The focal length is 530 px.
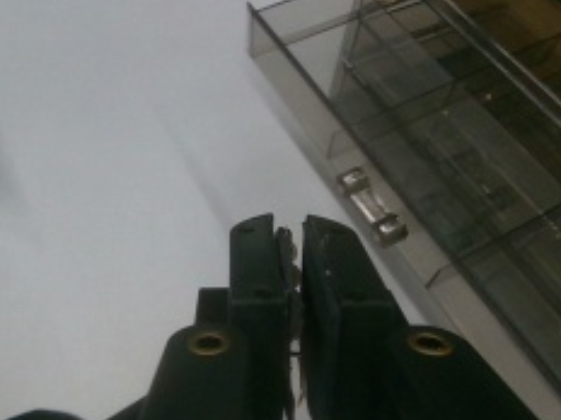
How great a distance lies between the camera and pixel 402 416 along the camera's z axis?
6.7 centimetres

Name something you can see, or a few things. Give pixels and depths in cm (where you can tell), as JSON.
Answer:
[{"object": "small metal handle", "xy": [371, 208], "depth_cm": 21.0}, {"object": "drawer", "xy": [499, 223]}]

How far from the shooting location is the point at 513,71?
0.749 feet

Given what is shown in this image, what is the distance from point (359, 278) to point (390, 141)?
238 millimetres

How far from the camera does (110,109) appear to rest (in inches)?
13.18

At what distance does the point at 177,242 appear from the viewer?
288mm

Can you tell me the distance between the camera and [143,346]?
25.4 cm

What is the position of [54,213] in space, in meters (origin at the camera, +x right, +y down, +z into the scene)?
(-0.129, 0.002, 0.289)

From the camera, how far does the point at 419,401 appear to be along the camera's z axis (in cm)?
6.2

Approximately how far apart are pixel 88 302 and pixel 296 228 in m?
0.121

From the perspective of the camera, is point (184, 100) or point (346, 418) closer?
point (346, 418)

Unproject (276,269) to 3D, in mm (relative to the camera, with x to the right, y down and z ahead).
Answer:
(-1, 10, 88)

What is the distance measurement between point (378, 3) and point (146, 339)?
206 millimetres

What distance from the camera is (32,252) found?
0.275 metres

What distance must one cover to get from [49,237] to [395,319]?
249 millimetres

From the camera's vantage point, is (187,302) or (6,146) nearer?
(187,302)

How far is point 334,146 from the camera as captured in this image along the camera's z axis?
22.8cm

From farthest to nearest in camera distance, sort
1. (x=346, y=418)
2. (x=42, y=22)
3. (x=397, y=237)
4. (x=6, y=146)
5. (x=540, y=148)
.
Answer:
(x=42, y=22), (x=6, y=146), (x=540, y=148), (x=397, y=237), (x=346, y=418)
